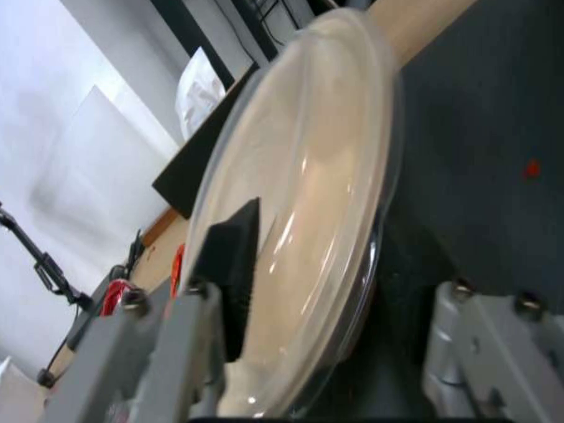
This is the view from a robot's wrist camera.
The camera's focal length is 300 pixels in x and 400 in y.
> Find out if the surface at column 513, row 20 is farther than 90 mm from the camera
Yes
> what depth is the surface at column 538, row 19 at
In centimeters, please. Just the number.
20.1
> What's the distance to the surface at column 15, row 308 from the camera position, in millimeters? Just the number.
874
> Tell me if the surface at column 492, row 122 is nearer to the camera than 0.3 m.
Yes
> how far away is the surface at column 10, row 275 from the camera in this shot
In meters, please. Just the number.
0.810
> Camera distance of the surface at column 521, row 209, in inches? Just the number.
5.6
